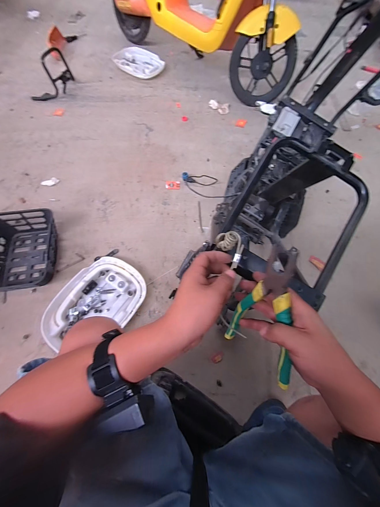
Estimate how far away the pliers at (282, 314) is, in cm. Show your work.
Edge pixels: (289, 250), (283, 389)
Physical span across the view ≈ 19.3 cm
Span in the image = √((289 - 283)² + (389 - 250)²) = 139 px
Focal length ≈ 210 px
Distance from the camera = focal length × physical span / span in the image = 210 × 19.3 / 139 = 29.2 cm
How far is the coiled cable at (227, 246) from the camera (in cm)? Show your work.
Edge pixels: (218, 235), (238, 264)
Physical span across the view ≈ 5.3 cm
Span in the image = √((238 - 218)² + (264 - 235)²) = 35 px
Distance from the camera = focal length × physical span / span in the image = 210 × 5.3 / 35 = 31.8 cm
